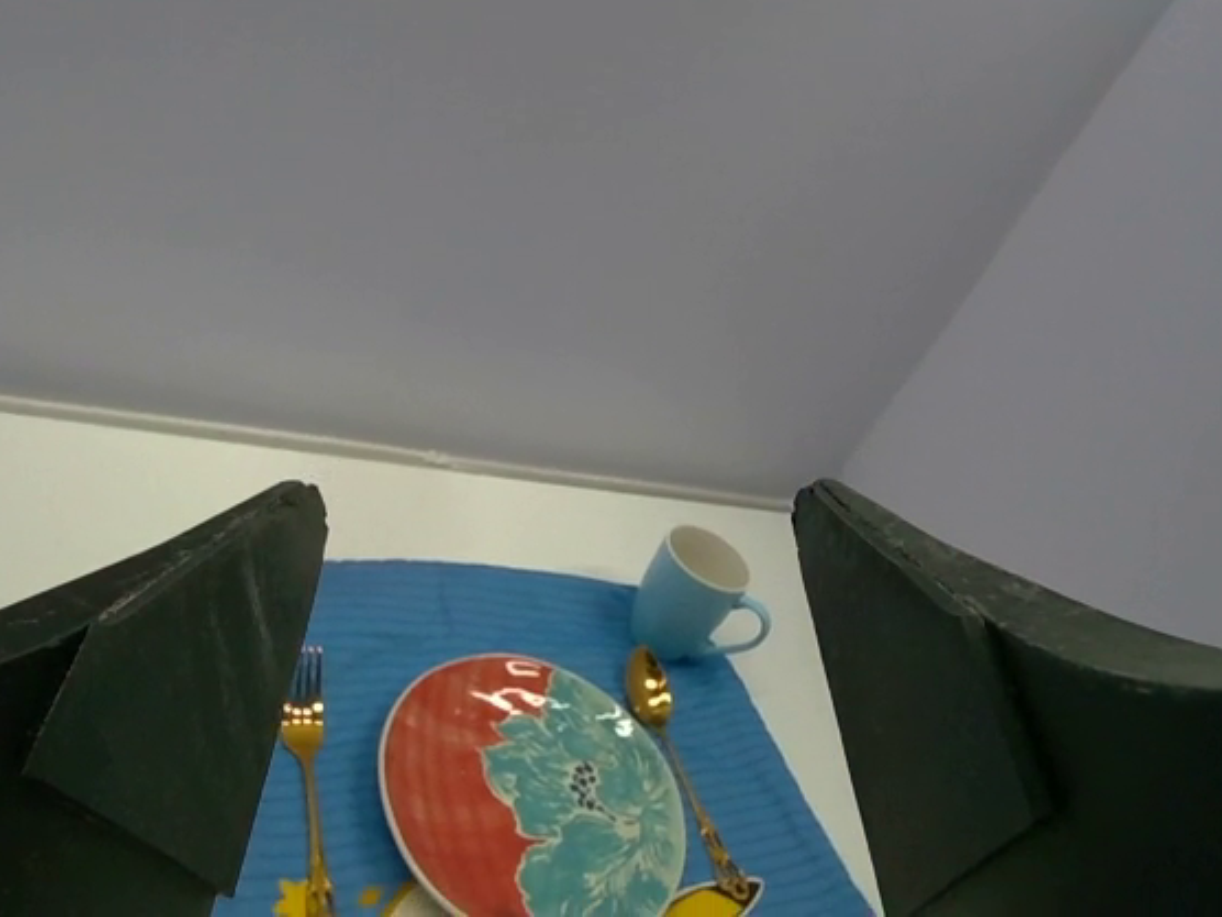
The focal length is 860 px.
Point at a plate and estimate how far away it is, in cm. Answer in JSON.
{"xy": [530, 797], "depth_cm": 56.9}
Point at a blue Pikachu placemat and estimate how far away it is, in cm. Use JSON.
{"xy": [390, 619], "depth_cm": 64.0}
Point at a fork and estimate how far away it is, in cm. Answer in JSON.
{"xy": [302, 728], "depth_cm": 53.6}
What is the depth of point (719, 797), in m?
0.65
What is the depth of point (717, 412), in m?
0.99
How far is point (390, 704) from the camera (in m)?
0.58
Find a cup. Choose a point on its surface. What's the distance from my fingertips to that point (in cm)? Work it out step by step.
Where the fingertips would meet: pixel (558, 495), depth ≈ 14.9 cm
Cup: pixel (691, 588), depth ≈ 70.9 cm
Forward = object depth - fingertip depth = 70.9 - 14.9 = 56.0 cm
Right of the fingertips ≈ 8.7 cm
Down from the fingertips ≈ 13.7 cm
Distance = √(forward² + right² + down²) = √(56.0² + 8.7² + 13.7²) = 58.3 cm
